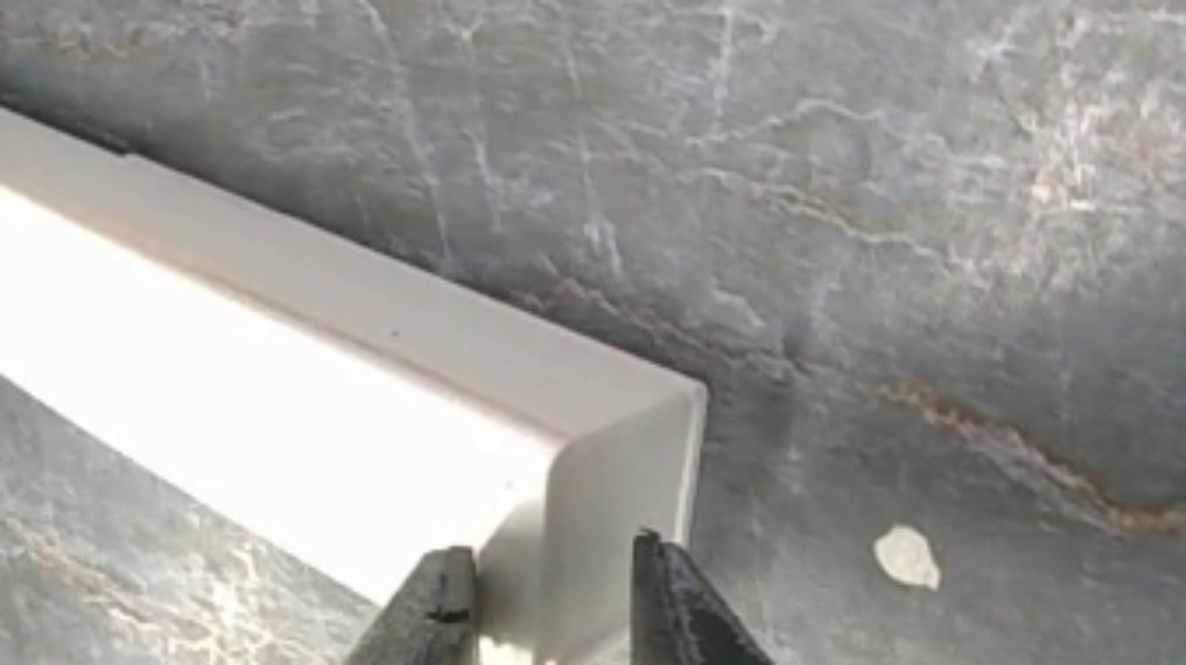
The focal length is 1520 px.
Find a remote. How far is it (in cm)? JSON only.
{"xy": [257, 344], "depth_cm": 16.6}
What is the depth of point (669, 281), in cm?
16.1
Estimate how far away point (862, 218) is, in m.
0.144
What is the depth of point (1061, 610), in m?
0.142
